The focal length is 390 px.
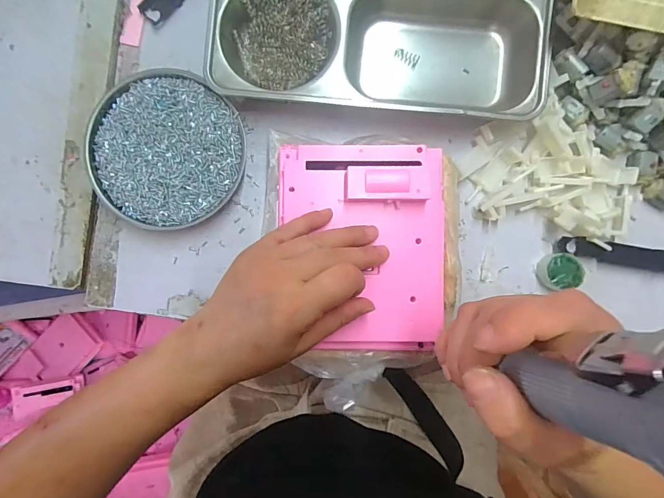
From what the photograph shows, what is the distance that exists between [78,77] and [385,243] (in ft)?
1.030

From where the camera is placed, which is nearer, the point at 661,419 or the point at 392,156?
the point at 661,419

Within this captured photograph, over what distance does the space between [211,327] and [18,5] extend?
0.352 metres

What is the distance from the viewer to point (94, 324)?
83.3 centimetres

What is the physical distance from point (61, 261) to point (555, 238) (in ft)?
1.463

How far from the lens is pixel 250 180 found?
1.155ft

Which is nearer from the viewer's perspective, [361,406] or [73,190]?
[73,190]

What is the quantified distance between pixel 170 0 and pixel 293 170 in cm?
21.0

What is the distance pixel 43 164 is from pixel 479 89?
0.401 metres

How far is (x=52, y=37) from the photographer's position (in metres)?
0.336

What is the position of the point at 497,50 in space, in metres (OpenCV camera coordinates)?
(0.147, -0.177, 0.357)

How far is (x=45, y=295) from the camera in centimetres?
73.7

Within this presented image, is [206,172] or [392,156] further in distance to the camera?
[206,172]

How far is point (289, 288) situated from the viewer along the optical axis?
0.779 ft

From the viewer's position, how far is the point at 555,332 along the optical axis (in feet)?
0.528

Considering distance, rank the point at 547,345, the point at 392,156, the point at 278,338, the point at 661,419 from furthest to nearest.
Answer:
the point at 392,156, the point at 278,338, the point at 547,345, the point at 661,419

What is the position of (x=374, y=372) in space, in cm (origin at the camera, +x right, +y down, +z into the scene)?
(3.5, 10.4, 32.9)

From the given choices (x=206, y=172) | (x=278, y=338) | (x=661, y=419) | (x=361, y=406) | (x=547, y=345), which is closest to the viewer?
(x=661, y=419)

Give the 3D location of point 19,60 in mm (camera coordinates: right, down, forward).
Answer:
(-284, -170, 332)

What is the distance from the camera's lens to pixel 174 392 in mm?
250

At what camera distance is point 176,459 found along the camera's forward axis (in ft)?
1.444

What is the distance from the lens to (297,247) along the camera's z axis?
0.857 feet

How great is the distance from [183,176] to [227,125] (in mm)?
58
